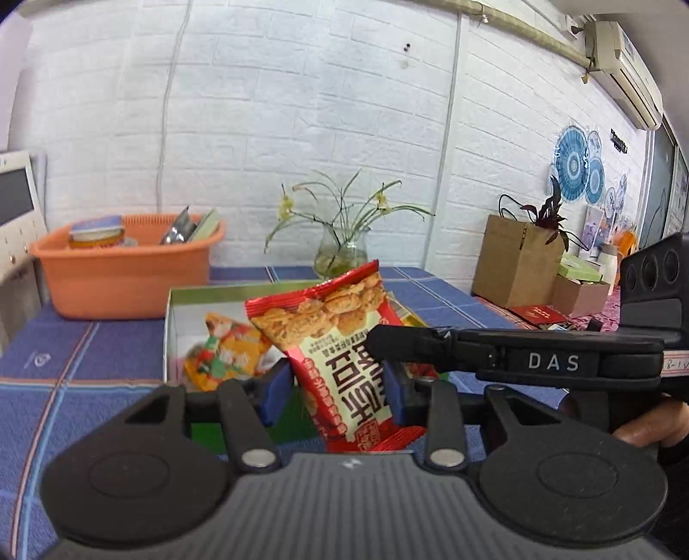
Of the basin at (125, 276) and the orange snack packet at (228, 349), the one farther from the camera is the basin.
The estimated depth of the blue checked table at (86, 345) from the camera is 304 mm.
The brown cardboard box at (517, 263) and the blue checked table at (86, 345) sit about 952 mm from each other.
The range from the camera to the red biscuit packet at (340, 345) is 155 mm.
